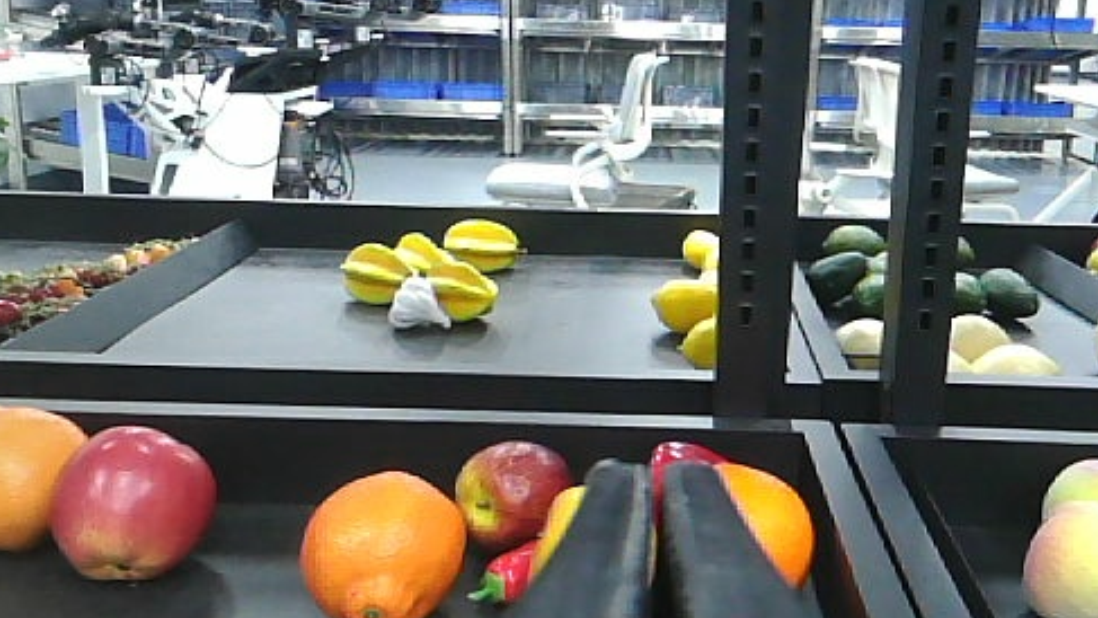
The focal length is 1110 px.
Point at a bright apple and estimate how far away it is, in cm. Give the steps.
Location: (134, 504)
Edges: (134, 427), (134, 578)
Size in the image = 578 - 427 = 151 px
True size ~ 9.3 cm
Depth = focal length * true size / size in the image = 1110 * 9.3 / 151 = 68.4 cm
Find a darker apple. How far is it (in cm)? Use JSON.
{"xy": [510, 481], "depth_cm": 73.4}
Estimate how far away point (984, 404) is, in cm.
89.9
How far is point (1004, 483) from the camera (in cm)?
80.9
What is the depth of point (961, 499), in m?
0.811
